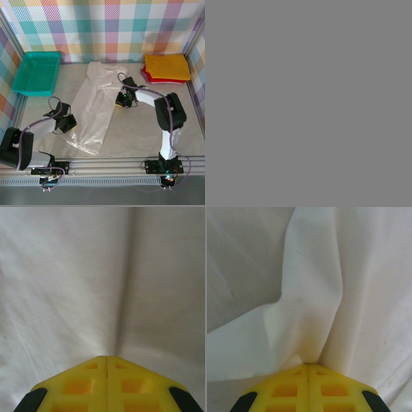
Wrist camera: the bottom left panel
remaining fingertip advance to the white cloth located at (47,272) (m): 0.04
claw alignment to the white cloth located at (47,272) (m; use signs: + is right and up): (-0.04, +0.03)
